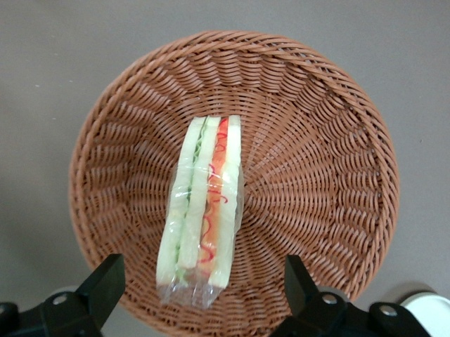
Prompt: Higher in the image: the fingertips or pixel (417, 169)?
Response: Pixel (417, 169).

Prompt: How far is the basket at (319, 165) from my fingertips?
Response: ~16.6 cm.

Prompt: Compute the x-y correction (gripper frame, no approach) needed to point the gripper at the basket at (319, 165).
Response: 10.7 cm right, 4.0 cm up.

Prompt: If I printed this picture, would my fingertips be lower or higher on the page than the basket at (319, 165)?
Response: Lower.

